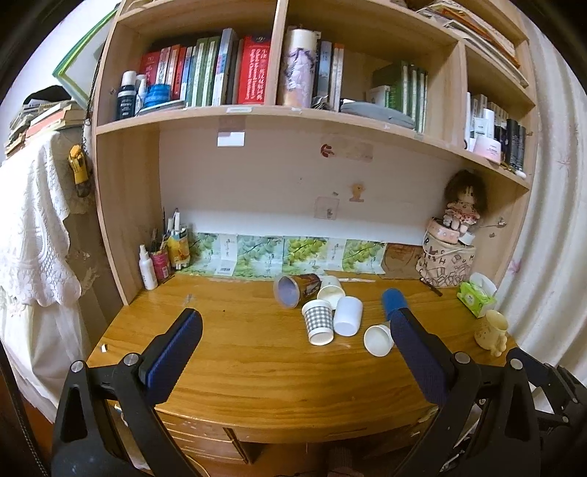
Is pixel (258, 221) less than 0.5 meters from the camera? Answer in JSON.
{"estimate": false}

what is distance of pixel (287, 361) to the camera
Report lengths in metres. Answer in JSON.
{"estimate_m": 0.410}

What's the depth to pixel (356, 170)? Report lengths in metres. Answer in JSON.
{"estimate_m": 0.649}

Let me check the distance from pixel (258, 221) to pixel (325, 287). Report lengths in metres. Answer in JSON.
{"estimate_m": 0.305}

